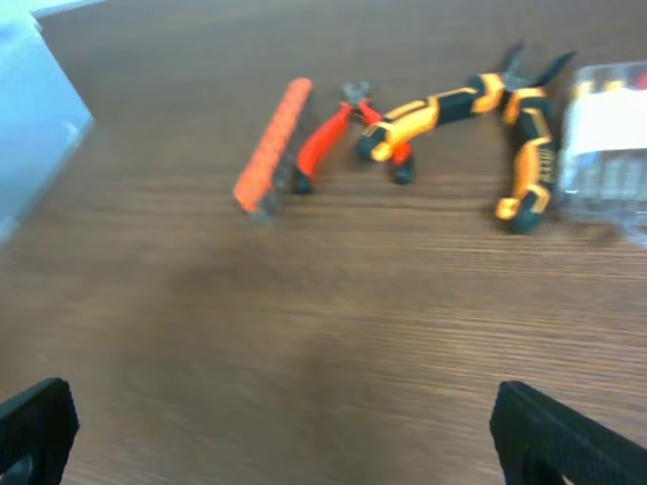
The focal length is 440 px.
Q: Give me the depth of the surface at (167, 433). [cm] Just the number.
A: 21.4
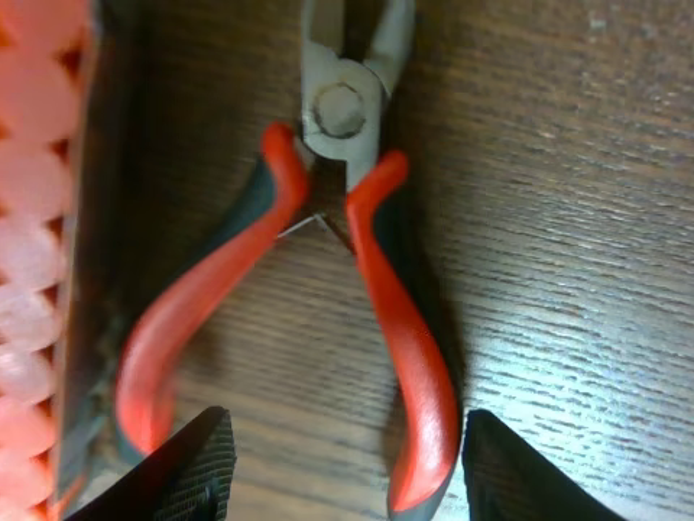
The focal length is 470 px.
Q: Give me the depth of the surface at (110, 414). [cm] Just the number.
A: 11.4
